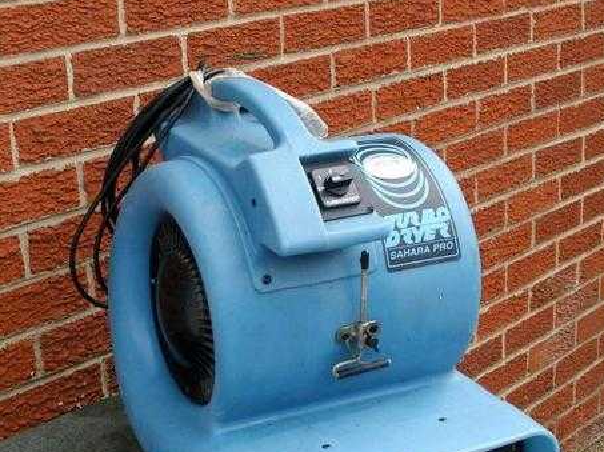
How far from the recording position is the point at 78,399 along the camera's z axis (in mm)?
2304

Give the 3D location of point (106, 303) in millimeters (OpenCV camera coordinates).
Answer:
(-386, 152, 2298)

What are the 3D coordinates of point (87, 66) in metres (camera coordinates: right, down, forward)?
(-0.40, -0.30, 2.20)

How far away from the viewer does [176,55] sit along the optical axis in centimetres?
235

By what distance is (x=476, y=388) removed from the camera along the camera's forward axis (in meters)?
1.86

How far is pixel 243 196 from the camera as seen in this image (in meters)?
1.65

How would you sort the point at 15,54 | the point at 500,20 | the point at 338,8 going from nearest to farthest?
1. the point at 15,54
2. the point at 338,8
3. the point at 500,20

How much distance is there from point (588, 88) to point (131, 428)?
2.08 metres

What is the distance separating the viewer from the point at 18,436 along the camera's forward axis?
209cm

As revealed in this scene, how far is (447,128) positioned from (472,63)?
0.65 ft

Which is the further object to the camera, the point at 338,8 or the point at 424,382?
the point at 338,8

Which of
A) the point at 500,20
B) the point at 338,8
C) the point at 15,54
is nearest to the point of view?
the point at 15,54

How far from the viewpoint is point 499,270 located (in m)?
3.30

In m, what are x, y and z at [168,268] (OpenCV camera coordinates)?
(-0.21, 0.07, 1.81)

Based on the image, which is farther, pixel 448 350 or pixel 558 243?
pixel 558 243

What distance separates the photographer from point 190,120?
1969 mm

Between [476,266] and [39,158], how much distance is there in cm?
85

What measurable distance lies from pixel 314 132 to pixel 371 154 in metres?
0.10

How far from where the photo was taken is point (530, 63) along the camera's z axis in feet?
10.9

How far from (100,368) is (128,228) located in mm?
555

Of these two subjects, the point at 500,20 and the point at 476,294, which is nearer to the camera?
the point at 476,294

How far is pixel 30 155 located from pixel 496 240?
61.2 inches

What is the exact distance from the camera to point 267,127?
1.71m
